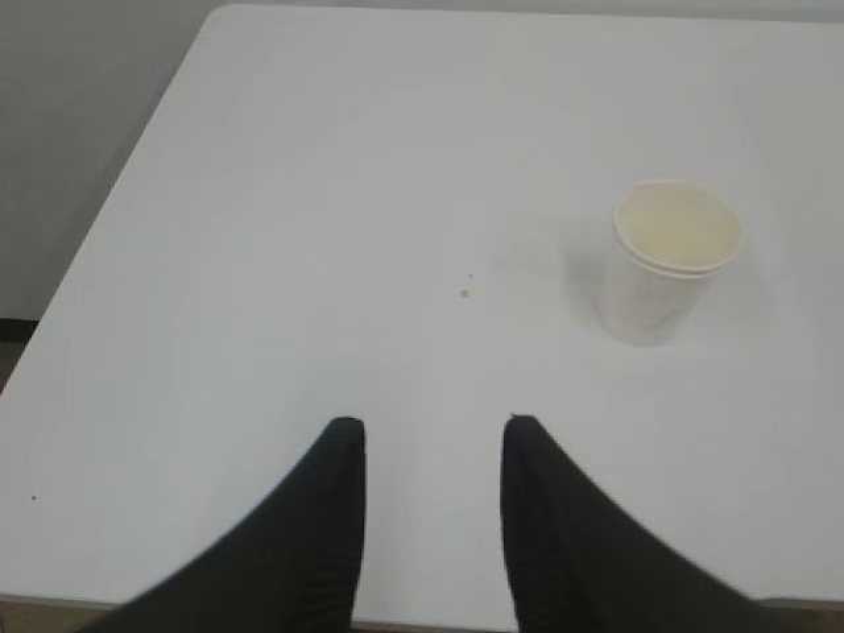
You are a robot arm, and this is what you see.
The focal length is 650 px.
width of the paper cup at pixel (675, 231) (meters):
0.062
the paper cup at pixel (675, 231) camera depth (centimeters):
41.6
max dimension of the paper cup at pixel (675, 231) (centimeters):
10.2
